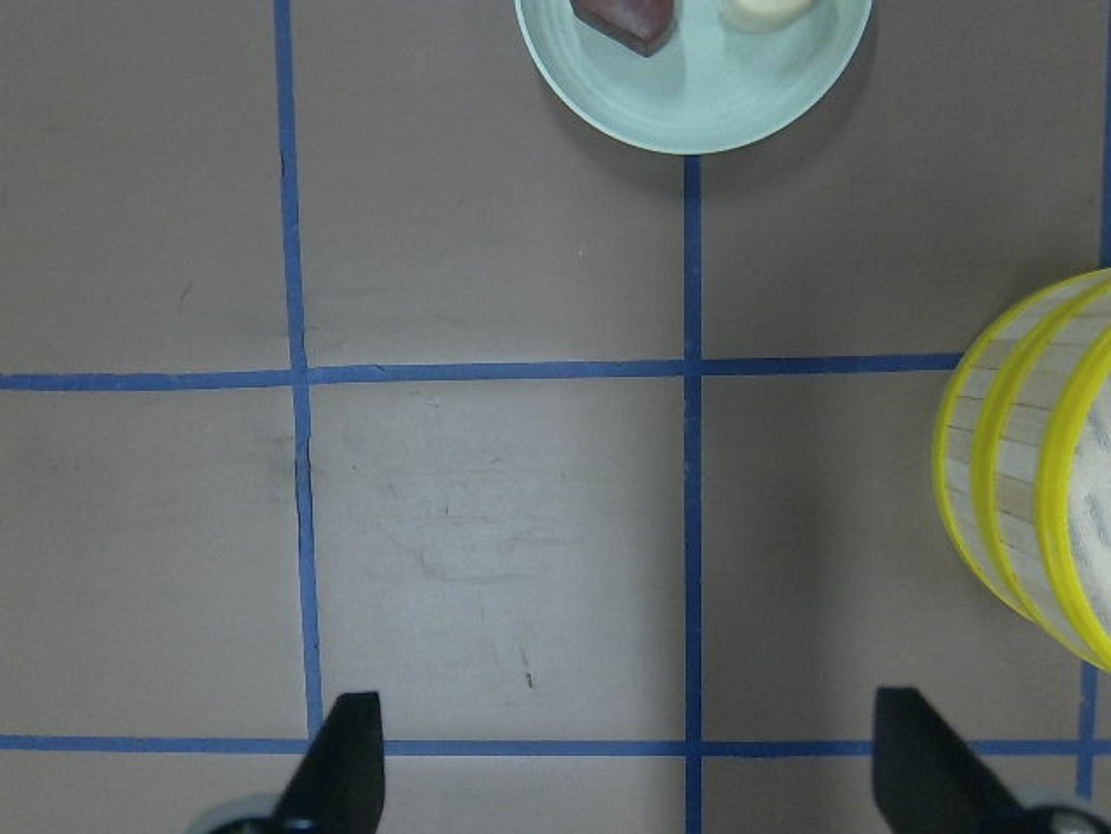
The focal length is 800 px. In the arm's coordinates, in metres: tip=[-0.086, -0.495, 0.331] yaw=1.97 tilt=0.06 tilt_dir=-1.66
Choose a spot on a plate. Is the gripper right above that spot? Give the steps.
Plate: at (695, 96)
Going straight down, the gripper lands at: (611, 472)
Offset right in the picture ≈ 0.049 m
Offset up in the picture ≈ 0.220 m
Picture right, in the arm's axes = (cos(yaw), sin(yaw)) = (cos(1.97), sin(1.97)) = (-0.389, 0.921)
Picture up, in the arm's axes = (-sin(yaw), cos(yaw)) = (-0.921, -0.389)
Move = offset right × picture right + offset up × picture up = 0.049 × (-0.389, 0.921) + 0.220 × (-0.921, -0.389) = (-0.222, -0.040) m
Target = tip + move = (-0.086, -0.495) + (-0.222, -0.040) = (-0.308, -0.535) m
Distance to move = √((-0.222)² + (-0.040)²) = 0.226 m
Lined up (within 0.02 m)? 0.226 ≥ 0.02, so no
